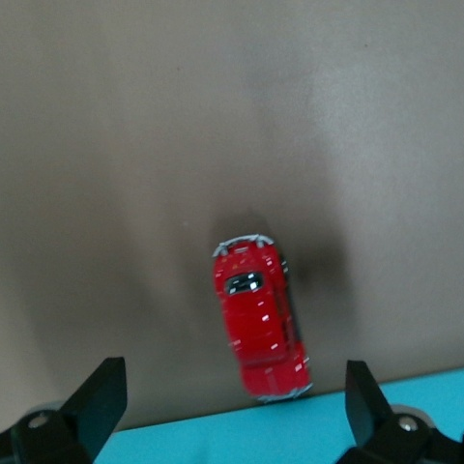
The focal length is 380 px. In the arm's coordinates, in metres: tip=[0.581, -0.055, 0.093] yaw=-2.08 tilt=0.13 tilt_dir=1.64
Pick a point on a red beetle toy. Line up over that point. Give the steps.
Red beetle toy: at (260, 319)
Where the gripper would land: (256, 315)
Gap right in the image ~ 0.002 m
Gap up in the image ~ -0.002 m
Image right, in the arm's axes = (cos(yaw), sin(yaw)) = (cos(-2.08), sin(-2.08)) = (-0.487, -0.873)
Image up, in the arm's axes = (-sin(yaw), cos(yaw)) = (0.873, -0.487)
Move = gap right * image right + gap up * image up = 0.002 * (-0.487, -0.873) + (-0.002) * (0.873, -0.487) = (-0.003, -0.001) m
Target = tip + move = (0.581, -0.055) + (-0.003, -0.001) = (0.578, -0.056) m
Distance to move = sqrt((-0.003)**2 + (-0.001)**2) = 0.003 m
Already lined up (within 0.02 m)? 0.003 < 0.02, so yes
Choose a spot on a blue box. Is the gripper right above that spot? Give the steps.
Blue box: at (339, 431)
Where the gripper would land: (256, 315)
Gap right in the image ~ 0.050 m
Gap up in the image ~ -0.072 m
Image right, in the arm's axes = (cos(yaw), sin(yaw)) = (cos(-2.08), sin(-2.08)) = (-0.487, -0.873)
Image up, in the arm's axes = (-sin(yaw), cos(yaw)) = (0.873, -0.487)
Move = gap right * image right + gap up * image up = 0.050 * (-0.487, -0.873) + (-0.072) * (0.873, -0.487) = (-0.087, -0.009) m
Target = tip + move = (0.581, -0.055) + (-0.087, -0.009) = (0.494, -0.064) m
Distance to move = sqrt((-0.087)**2 + (-0.009)**2) = 0.087 m
Lined up (within 0.02 m)? 0.087 >= 0.02, so no
